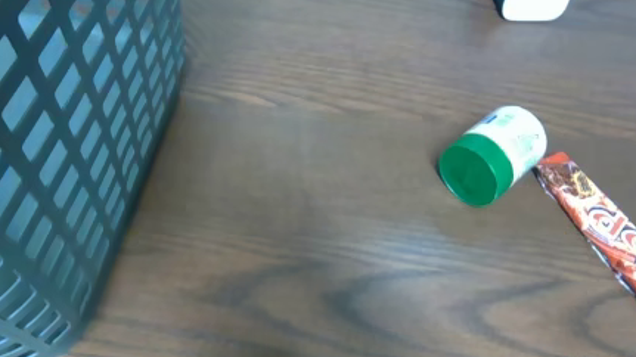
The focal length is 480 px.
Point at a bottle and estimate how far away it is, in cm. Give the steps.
Position in the image: (499, 149)
Edges: (453, 190), (534, 118)
Size in the image = √((534 - 453)² + (190 - 118)²) = 108 px
Physical size ≈ 10.0 cm
Distance = focal length × physical size / size in the image = 480 × 10.0 / 108 = 44.4 cm
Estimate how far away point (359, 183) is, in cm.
47.2
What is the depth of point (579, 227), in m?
0.459
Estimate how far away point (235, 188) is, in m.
0.457
